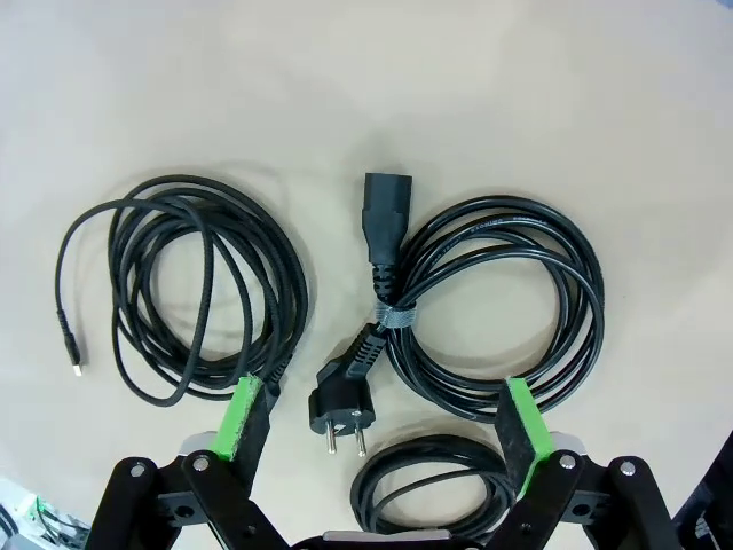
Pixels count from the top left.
[request] Is the round plug at (343, 410) nearer to the camera than the thin coil at (207, 288), or the other way round? Answer in JSON.
[reply] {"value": "thin coil"}
[request] Which sits further from the lens, the surface at (330, 393) or the surface at (385, 24)? Answer in JSON.
[reply] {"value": "surface at (330, 393)"}
[request] Give me the range from the camera to the surface at (576, 77). Use cm. Answer in JSON.
[reply] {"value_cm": 18.0}
[request] Less than 33 cm between the lens and the surface at (162, 128)? Answer in JSON.
[reply] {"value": true}
[request] I'm trying to tell which is farther from the camera, the surface at (77, 422) or the surface at (498, 23). Answer in JSON.
[reply] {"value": "surface at (77, 422)"}
[request] The thin coil at (207, 288) from the round plug at (343, 410), distance? Use cm. Answer in JSON.
[reply] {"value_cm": 9.4}
